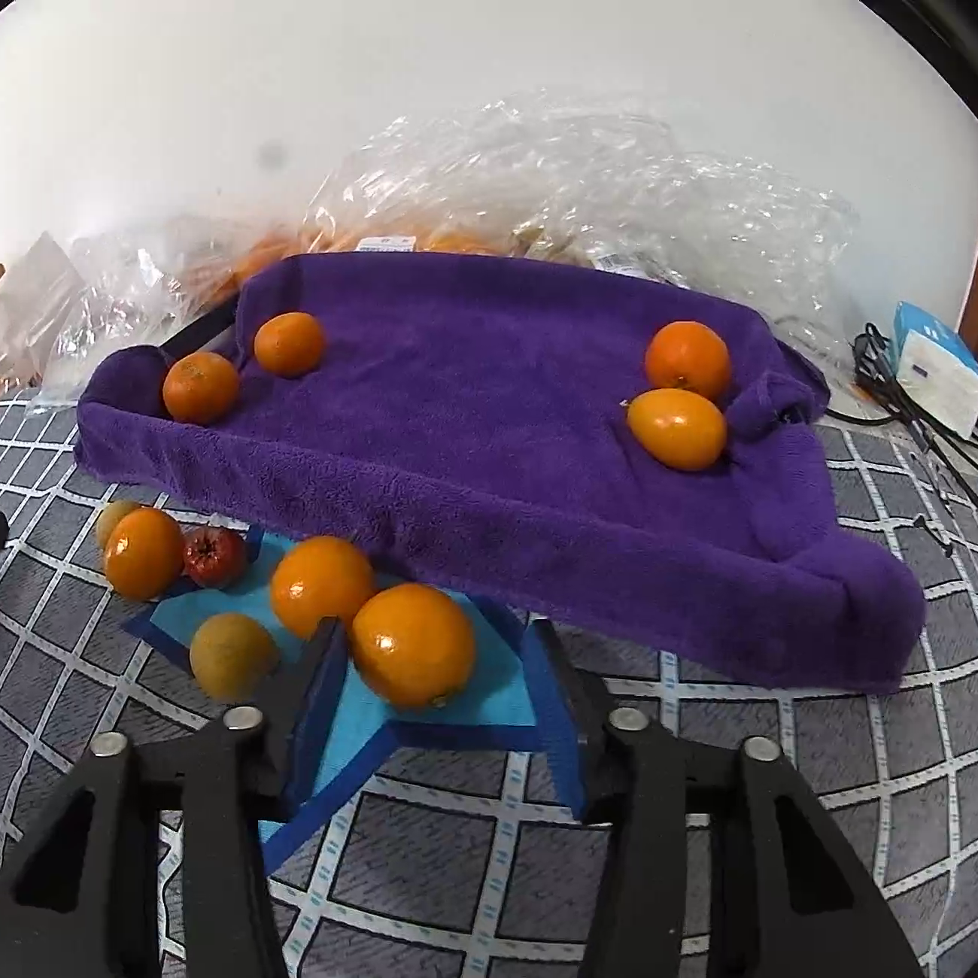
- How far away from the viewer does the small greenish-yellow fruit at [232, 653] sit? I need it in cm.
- 12 centimeters
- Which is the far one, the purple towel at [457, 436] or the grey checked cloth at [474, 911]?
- The purple towel
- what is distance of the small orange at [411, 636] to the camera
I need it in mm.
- 104 millimeters
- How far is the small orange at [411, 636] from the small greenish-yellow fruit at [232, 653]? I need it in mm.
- 54 millimeters
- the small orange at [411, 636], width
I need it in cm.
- 3 centimeters
